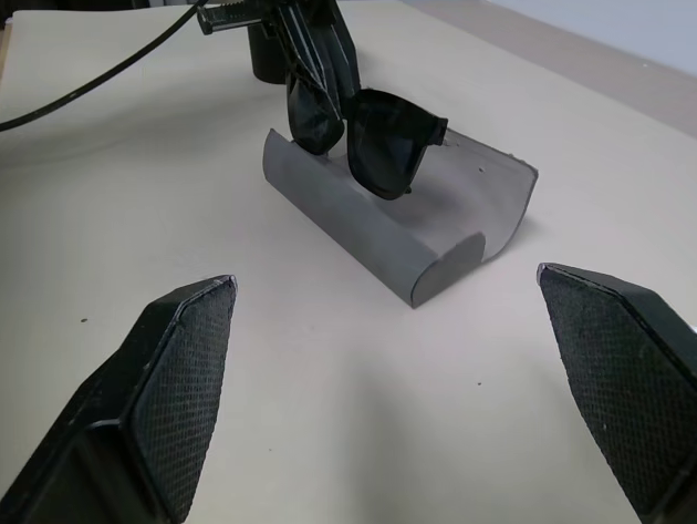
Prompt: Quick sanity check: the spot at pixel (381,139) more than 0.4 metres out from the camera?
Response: no

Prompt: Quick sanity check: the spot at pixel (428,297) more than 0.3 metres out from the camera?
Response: no

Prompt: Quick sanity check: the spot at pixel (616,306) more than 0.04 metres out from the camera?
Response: yes

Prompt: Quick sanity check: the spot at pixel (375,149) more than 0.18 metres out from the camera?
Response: yes

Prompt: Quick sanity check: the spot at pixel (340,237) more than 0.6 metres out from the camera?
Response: no

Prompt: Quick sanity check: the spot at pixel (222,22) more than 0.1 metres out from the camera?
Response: yes

